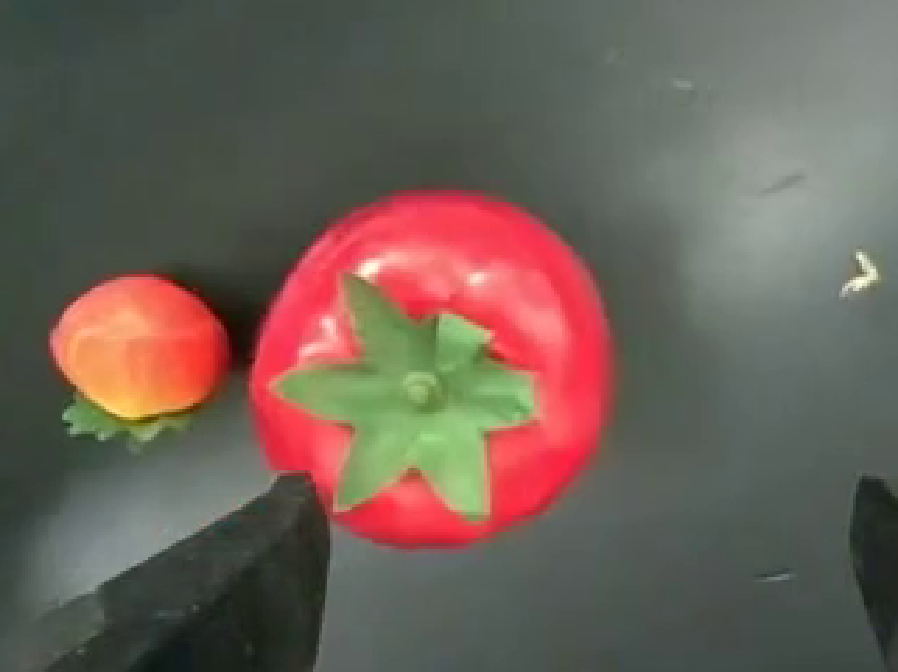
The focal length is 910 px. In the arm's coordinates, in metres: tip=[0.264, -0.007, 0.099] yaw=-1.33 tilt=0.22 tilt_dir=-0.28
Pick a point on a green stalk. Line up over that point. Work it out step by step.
Green stalk: at (426, 368)
Spot straight below the gripper: (542, 423)
Gap right in the image ≈ -0.019 m
Gap up in the image ≈ 0.010 m
Image right, in the arm's axes = (cos(yaw), sin(yaw)) = (cos(-1.33), sin(-1.33)) = (0.238, -0.971)
Image up, in the arm's axes = (-sin(yaw), cos(yaw)) = (0.971, 0.238)
Move = gap right × image right + gap up × image up = -0.019 × (0.238, -0.971) + 0.010 × (0.971, 0.238) = (0.005, 0.021) m
Target = tip + move = (0.264, -0.007) + (0.005, 0.021) = (0.269, 0.014) m
Distance to move = √(0.005² + 0.021²) = 0.022 m
Lined up before the move (within 0.02 m)? 0.022 ≥ 0.02, so no
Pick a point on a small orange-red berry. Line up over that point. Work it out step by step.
Small orange-red berry: at (138, 348)
Spot straight below the gripper: (542, 423)
Gap right in the image ≈ -0.076 m
Gap up in the image ≈ 0.010 m
Image right, in the arm's axes = (cos(yaw), sin(yaw)) = (cos(-1.33), sin(-1.33)) = (0.238, -0.971)
Image up, in the arm's axes = (-sin(yaw), cos(yaw)) = (0.971, 0.238)
Move = gap right × image right + gap up × image up = -0.076 × (0.238, -0.971) + 0.010 × (0.971, 0.238) = (-0.008, 0.076) m
Target = tip + move = (0.264, -0.007) + (-0.008, 0.076) = (0.256, 0.069) m
Distance to move = √((-0.008)² + 0.076²) = 0.076 m
Lined up before the move (within 0.02 m)? 0.076 ≥ 0.02, so no
